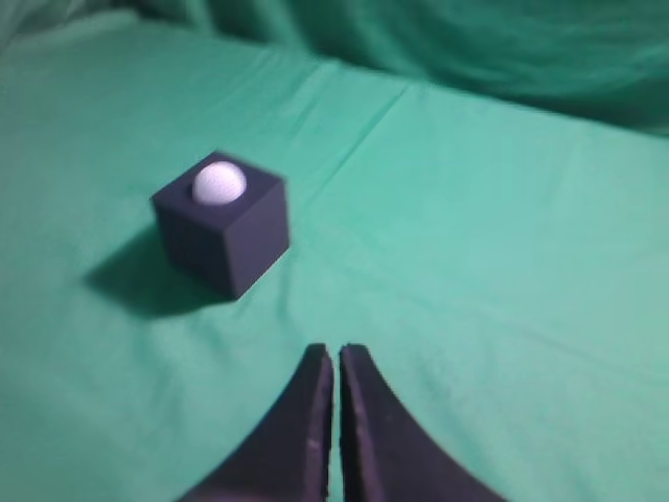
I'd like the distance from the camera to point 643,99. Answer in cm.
Around 64cm.

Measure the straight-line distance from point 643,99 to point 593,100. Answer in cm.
They're about 6cm apart.

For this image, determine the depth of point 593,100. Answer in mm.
About 667mm from the camera.

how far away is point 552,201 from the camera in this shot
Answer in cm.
Around 53cm.

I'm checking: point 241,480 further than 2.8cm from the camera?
Yep.

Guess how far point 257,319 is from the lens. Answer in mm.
Looks like 428mm.

